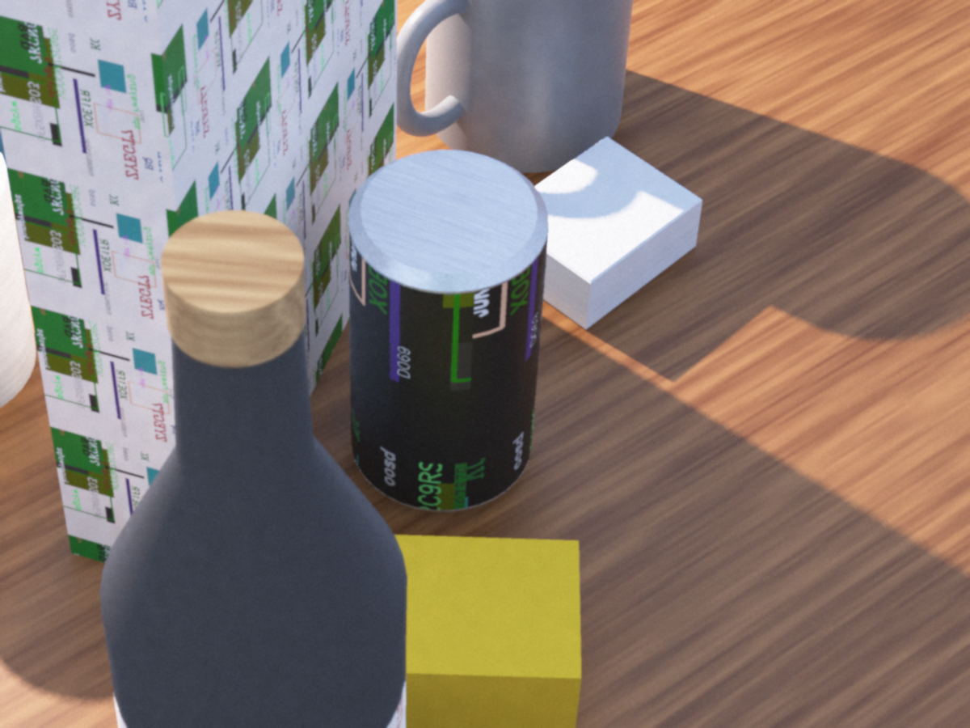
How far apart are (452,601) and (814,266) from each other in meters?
0.245

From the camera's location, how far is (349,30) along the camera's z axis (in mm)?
775

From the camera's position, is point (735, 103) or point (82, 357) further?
point (735, 103)

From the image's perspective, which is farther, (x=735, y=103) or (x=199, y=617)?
(x=735, y=103)

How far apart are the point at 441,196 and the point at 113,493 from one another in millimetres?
149

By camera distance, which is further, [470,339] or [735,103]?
[735,103]

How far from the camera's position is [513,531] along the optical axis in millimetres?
812

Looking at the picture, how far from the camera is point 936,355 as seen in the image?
876 millimetres

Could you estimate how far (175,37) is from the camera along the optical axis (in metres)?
0.614

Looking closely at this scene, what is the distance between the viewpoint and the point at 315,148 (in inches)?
30.40

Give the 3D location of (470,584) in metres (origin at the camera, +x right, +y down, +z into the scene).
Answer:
(-0.005, 0.072, 0.748)

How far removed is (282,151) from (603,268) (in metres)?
0.171

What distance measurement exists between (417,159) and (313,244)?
6.0 centimetres

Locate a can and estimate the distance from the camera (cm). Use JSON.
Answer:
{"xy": [444, 327], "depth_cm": 73.9}

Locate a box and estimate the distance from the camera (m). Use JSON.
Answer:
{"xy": [611, 230], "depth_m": 0.877}

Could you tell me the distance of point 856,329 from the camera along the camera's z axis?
2.900 feet

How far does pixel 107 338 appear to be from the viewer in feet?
2.307

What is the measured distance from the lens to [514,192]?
2.469ft

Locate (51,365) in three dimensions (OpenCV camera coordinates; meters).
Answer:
(-0.138, 0.000, 0.722)
